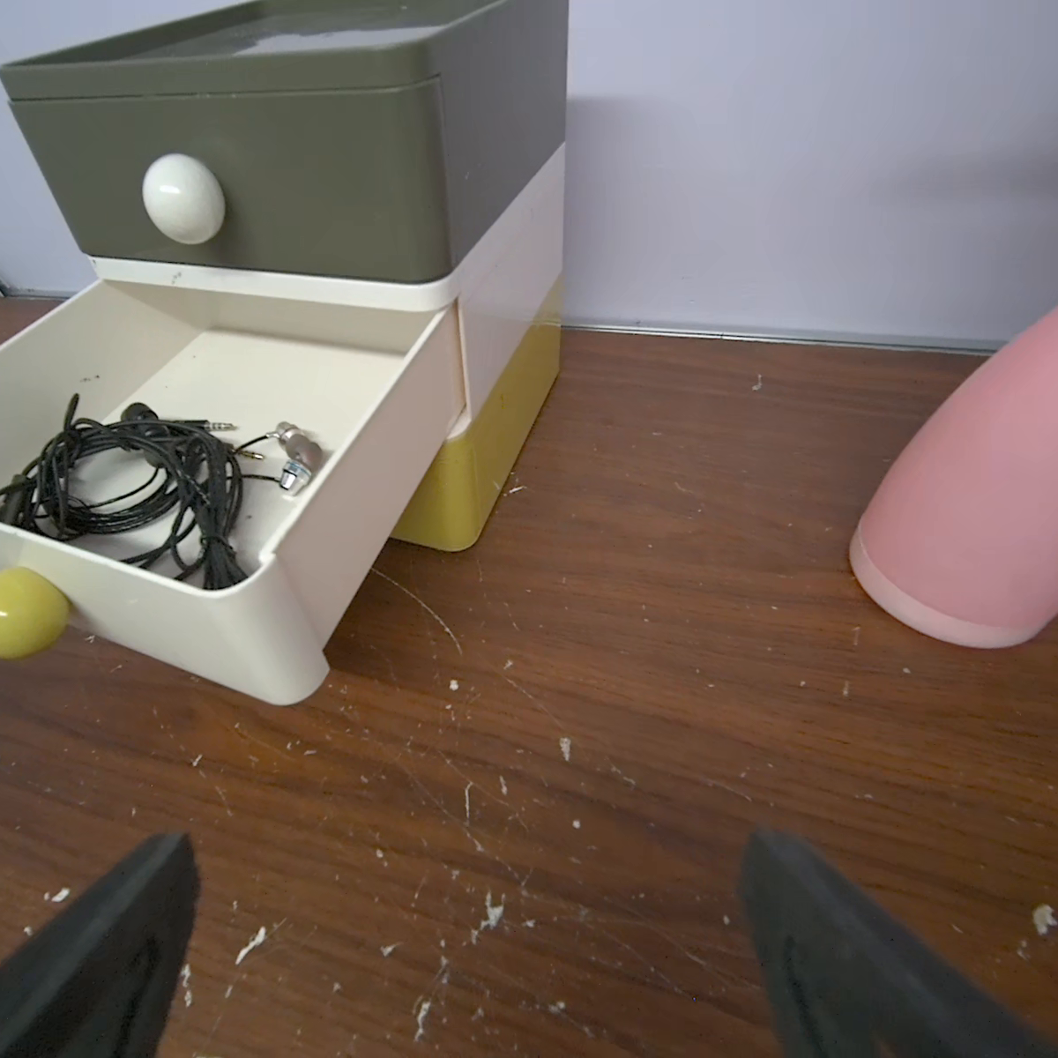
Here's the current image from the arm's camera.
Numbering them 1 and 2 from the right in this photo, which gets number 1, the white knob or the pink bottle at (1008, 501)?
The pink bottle
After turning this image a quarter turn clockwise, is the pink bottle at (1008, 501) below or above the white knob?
Below
